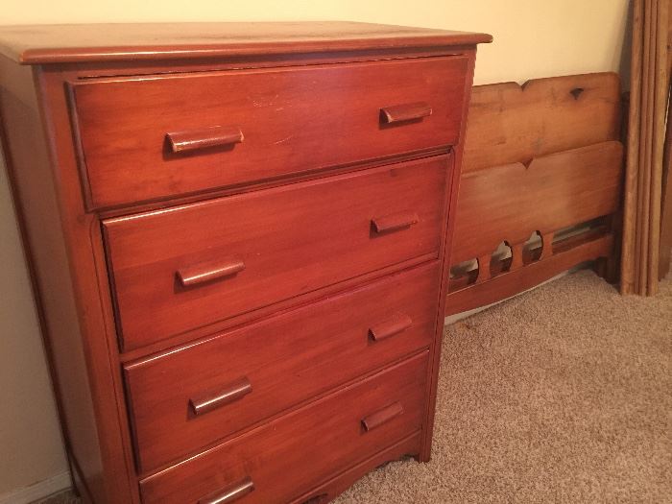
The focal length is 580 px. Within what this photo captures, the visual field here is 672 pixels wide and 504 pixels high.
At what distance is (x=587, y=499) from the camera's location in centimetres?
140

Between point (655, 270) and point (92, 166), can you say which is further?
point (655, 270)

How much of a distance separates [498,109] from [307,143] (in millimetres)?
1075

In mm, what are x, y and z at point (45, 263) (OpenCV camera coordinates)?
(-512, 20, 1023)

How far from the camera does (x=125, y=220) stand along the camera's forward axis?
0.79m

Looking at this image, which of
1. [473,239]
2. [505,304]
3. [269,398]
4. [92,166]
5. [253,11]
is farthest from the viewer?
[505,304]

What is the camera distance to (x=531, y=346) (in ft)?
6.51

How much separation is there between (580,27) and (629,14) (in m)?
0.29

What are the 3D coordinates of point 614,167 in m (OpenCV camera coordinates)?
(1.07, -0.32, 2.22)

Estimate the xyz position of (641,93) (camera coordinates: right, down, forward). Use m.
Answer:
(1.11, -0.57, 2.10)

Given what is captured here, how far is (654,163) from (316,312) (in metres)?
1.71

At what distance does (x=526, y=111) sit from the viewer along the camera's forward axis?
188cm

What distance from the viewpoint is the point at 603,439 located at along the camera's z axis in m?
1.58

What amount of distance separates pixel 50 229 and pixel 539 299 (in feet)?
6.18

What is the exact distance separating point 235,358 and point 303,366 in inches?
6.3

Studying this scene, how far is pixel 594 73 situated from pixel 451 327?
1036 mm

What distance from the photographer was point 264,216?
3.04 feet

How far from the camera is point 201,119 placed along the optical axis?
2.62ft

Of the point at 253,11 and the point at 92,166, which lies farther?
the point at 253,11

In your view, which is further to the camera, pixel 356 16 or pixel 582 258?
pixel 582 258

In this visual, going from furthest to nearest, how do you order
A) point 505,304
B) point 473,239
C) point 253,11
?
point 505,304, point 473,239, point 253,11

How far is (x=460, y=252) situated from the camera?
1851 millimetres

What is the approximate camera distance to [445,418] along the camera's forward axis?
64.9 inches
